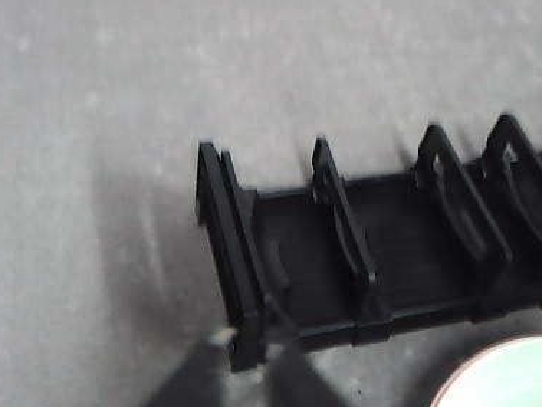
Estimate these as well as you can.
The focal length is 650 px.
Of the surface at x=279, y=166 and the surface at x=476, y=383, the more distant from the viewpoint is the surface at x=279, y=166.
From the lens, the surface at x=430, y=403 is about 40 cm away.
Between the surface at x=380, y=89 and the surface at x=479, y=258, the object deeper in the scene is the surface at x=380, y=89.
In this image, the depth of the surface at x=101, y=163 is roughly 47 cm.
The surface at x=217, y=319 has a depth from the camera of 42 cm.
